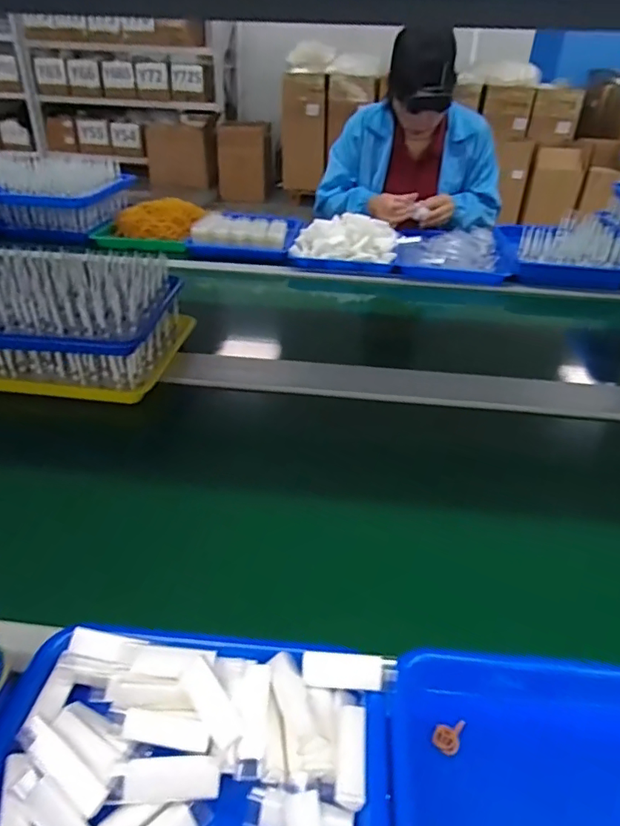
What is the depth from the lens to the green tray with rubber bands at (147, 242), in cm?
132.0
